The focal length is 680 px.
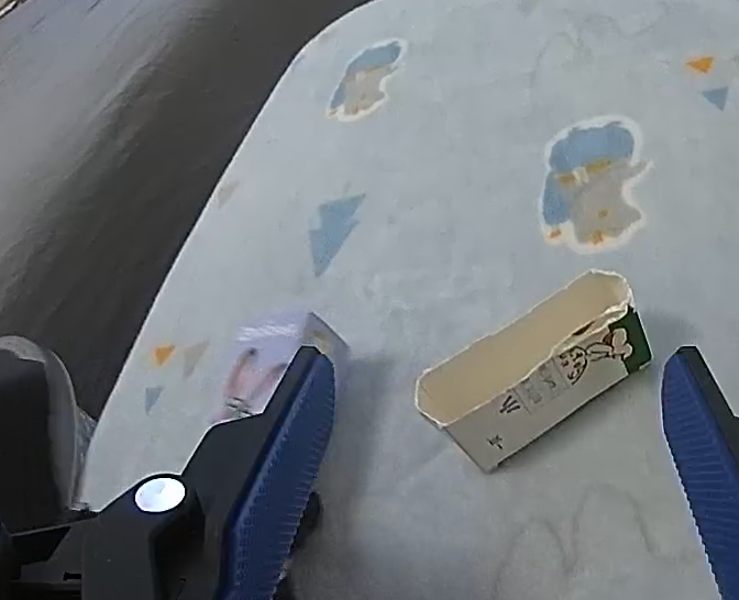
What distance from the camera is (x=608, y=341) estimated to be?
0.230 meters

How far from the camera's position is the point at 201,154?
748 mm

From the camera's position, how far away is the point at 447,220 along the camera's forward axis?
13.66 inches

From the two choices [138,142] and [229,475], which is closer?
[229,475]

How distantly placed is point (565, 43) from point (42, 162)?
0.539m

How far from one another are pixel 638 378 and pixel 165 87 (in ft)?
2.051

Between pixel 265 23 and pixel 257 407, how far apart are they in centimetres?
67.3

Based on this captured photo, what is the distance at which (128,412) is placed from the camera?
37.6 cm

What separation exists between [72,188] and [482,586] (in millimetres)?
566

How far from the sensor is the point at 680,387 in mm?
106

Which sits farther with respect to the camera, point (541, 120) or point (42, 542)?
point (541, 120)

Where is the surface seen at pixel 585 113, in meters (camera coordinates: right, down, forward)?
(0.116, -0.101, 0.343)

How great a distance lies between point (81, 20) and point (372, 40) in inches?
26.99

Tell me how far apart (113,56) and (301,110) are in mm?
382

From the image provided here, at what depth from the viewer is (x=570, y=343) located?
22.8cm

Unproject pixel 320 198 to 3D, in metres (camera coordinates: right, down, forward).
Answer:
(-0.030, -0.061, 0.407)

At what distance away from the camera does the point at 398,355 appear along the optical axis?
311 mm

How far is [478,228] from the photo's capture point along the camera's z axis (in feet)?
1.090

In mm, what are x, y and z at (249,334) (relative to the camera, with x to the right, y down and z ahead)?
(-54, 16, 302)

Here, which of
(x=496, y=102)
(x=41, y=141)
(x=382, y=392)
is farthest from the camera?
(x=41, y=141)

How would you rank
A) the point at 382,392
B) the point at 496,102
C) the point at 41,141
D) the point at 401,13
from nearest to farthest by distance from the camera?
the point at 382,392
the point at 496,102
the point at 401,13
the point at 41,141

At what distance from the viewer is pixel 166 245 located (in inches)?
28.04

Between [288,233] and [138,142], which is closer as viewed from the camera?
[288,233]
